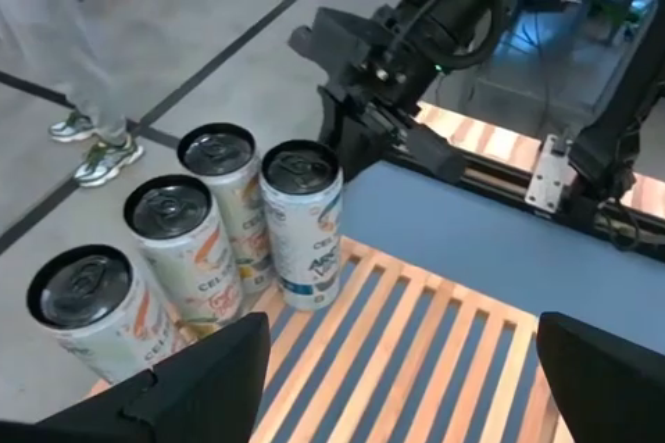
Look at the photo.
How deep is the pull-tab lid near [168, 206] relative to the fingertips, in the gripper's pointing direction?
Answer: 189 millimeters
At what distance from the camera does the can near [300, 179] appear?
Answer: 315 millimeters
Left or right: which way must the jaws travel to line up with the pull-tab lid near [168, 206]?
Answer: Left
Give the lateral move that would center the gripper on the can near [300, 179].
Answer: 55 millimeters left
